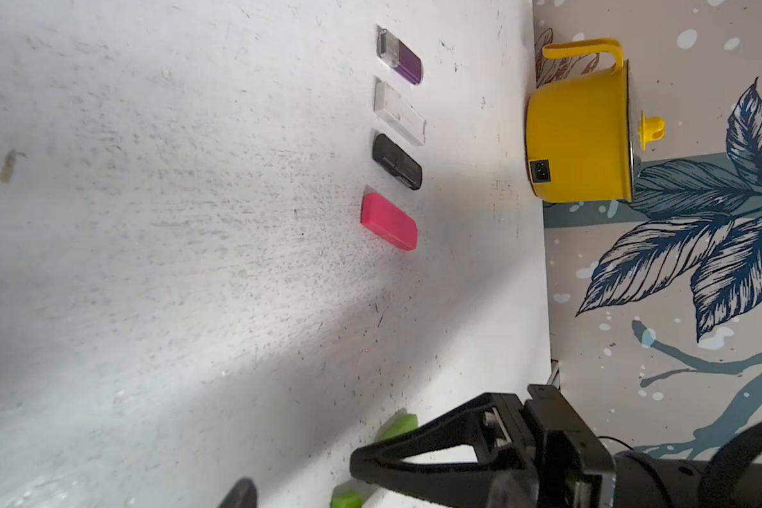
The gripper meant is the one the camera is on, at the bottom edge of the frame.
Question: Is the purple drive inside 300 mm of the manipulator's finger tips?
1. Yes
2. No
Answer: 1

